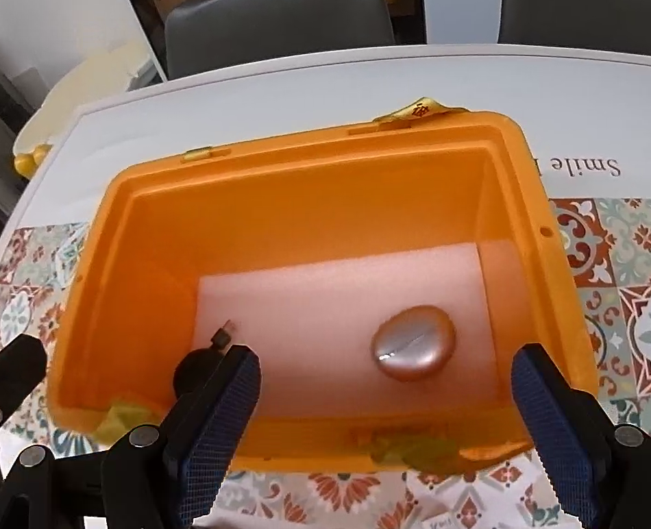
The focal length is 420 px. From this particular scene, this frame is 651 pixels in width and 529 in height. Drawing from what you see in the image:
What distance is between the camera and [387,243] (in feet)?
1.123

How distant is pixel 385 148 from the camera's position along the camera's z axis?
259 millimetres

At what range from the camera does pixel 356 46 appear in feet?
1.873

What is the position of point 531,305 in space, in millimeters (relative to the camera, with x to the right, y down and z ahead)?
(101, 21, 192)

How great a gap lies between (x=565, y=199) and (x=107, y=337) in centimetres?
41.0

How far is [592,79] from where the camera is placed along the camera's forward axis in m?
0.443

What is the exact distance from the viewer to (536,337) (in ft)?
0.612

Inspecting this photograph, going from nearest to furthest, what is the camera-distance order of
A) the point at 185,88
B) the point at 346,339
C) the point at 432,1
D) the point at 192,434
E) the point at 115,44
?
the point at 192,434 < the point at 346,339 < the point at 185,88 < the point at 432,1 < the point at 115,44

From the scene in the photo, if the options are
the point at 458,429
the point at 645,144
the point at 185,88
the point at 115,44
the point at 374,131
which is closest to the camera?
the point at 458,429

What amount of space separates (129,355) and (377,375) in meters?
0.183

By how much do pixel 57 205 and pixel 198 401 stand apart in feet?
1.991

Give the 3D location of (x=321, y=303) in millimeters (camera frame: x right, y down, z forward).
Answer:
(-4, 32, 353)

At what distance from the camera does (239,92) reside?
1.887 feet

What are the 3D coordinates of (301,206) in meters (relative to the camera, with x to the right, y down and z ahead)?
(-0.018, -0.042, 0.305)

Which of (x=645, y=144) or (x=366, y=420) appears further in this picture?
(x=645, y=144)

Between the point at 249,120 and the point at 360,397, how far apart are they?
386 mm

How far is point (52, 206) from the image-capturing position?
554 mm

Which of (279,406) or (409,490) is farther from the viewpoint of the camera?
(279,406)

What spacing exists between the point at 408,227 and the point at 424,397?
0.130 m

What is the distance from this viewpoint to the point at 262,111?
1.751 ft

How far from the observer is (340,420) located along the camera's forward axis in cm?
17.0

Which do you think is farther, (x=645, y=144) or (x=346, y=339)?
(x=645, y=144)

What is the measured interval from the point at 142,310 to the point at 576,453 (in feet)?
0.984
